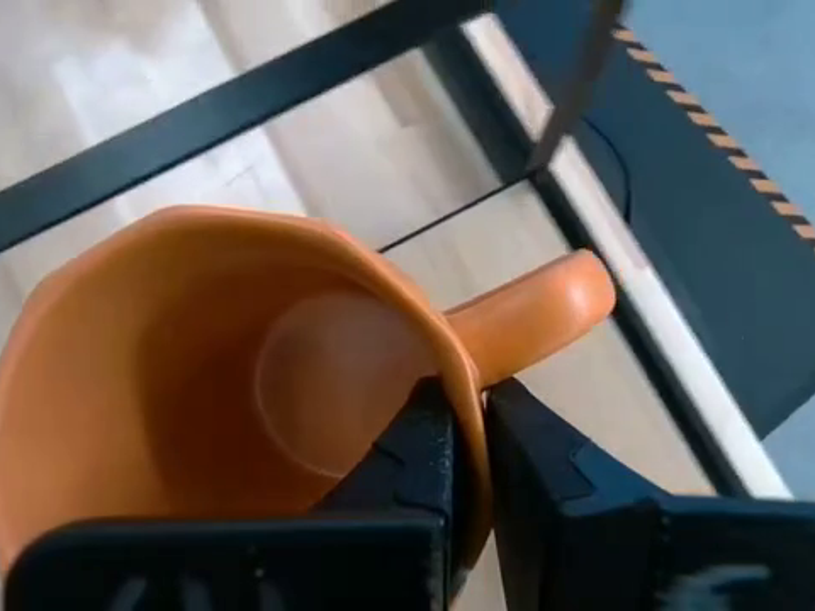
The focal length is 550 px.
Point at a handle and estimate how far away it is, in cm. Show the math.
Position in the image: (522, 321)
Endpoints: (519, 279), (555, 351)
Size in the image = sqrt((555 - 519)^2 + (351 - 279)^2) = 80 px
True size ≈ 1.5 cm
Distance = focal length * true size / size in the image = 550 * 1.5 / 80 = 10.3 cm
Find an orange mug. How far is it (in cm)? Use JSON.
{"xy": [223, 347], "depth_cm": 13.2}
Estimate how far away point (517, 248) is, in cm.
23.5
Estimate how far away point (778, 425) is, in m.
1.067
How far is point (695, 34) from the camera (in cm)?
120.9
